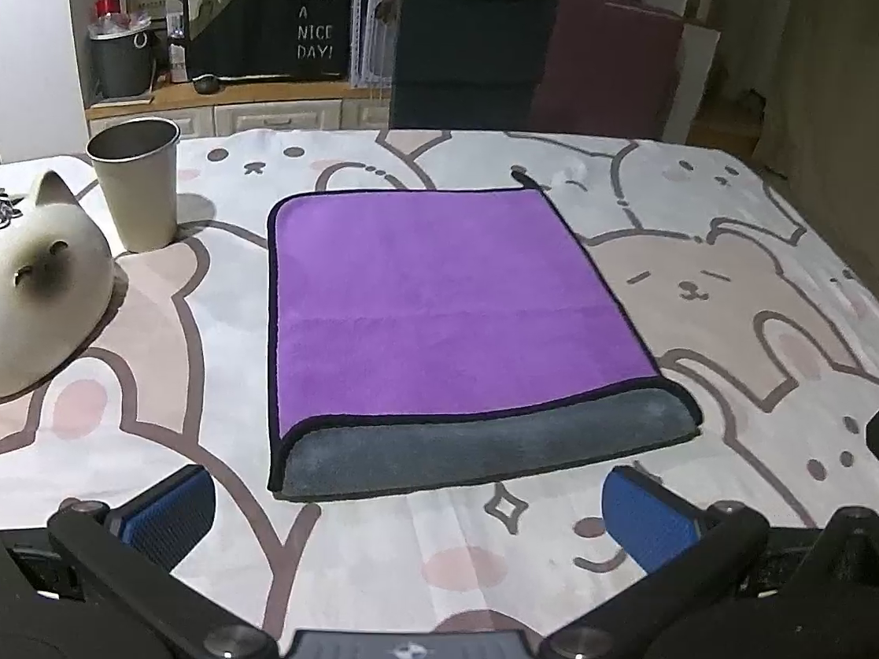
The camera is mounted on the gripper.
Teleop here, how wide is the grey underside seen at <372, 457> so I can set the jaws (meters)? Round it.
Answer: About 0.04 meters.
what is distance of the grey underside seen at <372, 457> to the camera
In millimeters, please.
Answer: About 349 millimeters.
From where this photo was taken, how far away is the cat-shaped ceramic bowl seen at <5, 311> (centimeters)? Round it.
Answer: About 33 centimeters.
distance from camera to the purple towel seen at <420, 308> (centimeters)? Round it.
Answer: About 47 centimeters.
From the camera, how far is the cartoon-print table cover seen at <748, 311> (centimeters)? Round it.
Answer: About 52 centimeters.
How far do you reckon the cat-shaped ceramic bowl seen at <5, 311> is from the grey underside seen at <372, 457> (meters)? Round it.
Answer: About 0.27 meters.
